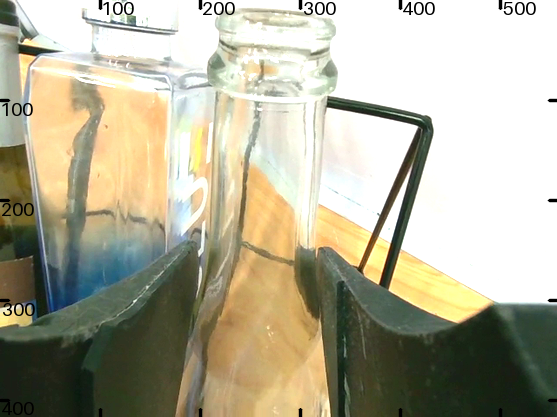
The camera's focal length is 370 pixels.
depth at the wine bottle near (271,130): 11.3 centimetres
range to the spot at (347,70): 27.1 centimetres
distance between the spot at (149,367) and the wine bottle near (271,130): 7.4 centimetres
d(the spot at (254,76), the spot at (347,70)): 18.3 centimetres
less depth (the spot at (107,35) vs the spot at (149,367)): the spot at (149,367)
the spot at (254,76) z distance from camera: 10.8 centimetres
